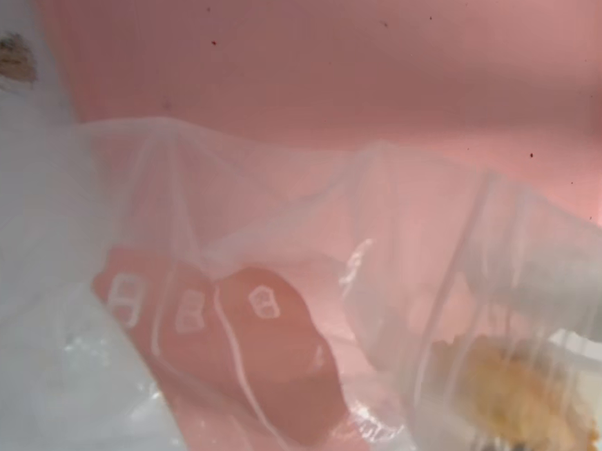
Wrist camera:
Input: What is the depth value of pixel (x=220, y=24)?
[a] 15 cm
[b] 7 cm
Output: a
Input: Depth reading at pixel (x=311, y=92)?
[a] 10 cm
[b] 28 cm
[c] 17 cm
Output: c
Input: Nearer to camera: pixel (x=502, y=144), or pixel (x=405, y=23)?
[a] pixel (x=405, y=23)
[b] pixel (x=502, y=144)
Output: a
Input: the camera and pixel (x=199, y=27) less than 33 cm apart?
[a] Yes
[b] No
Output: a
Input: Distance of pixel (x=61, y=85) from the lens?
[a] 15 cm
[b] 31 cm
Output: a
